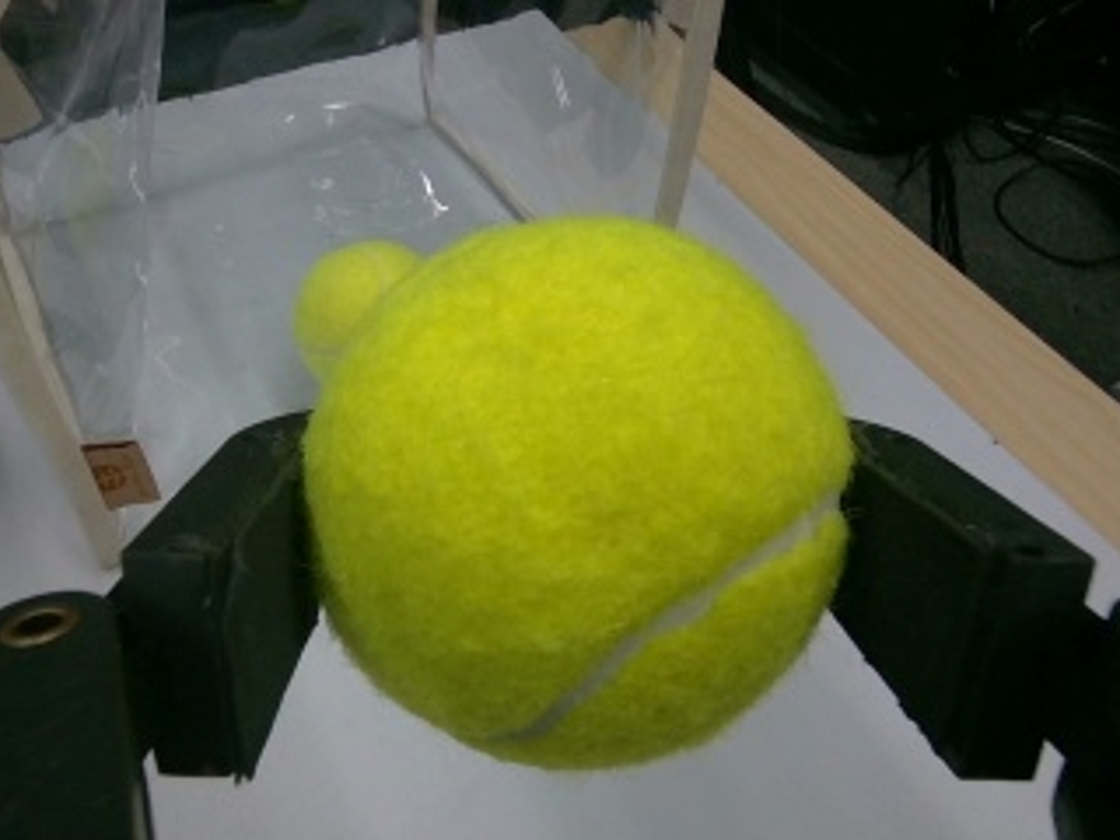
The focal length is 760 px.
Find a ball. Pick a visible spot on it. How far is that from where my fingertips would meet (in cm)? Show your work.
Where the fingertips would meet: pixel (563, 463), depth ≈ 11.2 cm
Ball: pixel (575, 488), depth ≈ 7.1 cm
Forward = object depth − fingertip depth = 7.1 − 11.2 = -4.1 cm
Right of the fingertips ≈ -0.2 cm
Down from the fingertips ≈ 0.0 cm
Total distance = √(forward² + right² + down²) = √((-4.1)² + (-0.2)² + 0.0²) = 4.1 cm
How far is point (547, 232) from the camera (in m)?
0.084
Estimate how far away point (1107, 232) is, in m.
1.413
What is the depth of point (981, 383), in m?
0.387
